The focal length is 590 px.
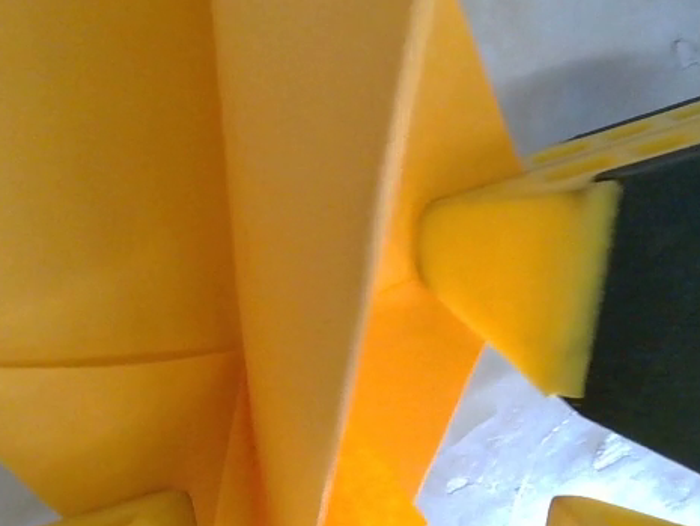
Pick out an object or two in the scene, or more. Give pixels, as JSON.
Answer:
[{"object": "folded layers", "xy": [301, 241]}]

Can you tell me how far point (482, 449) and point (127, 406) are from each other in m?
0.091

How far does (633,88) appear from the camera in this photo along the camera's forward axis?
0.145 metres

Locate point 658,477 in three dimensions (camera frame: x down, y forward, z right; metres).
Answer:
(0.075, 0.198, 0.108)

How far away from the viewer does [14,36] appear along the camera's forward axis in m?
0.083

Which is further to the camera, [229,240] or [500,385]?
[500,385]

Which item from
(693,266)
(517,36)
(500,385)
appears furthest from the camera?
(500,385)

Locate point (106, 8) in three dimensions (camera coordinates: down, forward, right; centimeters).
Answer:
(-3.6, 8.7, -3.5)

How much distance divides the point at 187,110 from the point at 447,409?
81 millimetres

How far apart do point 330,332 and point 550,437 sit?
11.5 cm

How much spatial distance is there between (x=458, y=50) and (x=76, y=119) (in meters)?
0.067

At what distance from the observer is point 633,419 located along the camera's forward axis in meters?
0.084

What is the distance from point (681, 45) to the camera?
0.493 ft

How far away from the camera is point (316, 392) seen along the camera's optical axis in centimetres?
7.7

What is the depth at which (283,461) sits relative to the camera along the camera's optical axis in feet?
0.289

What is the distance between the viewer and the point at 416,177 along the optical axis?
109 mm

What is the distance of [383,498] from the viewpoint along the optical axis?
0.118 meters
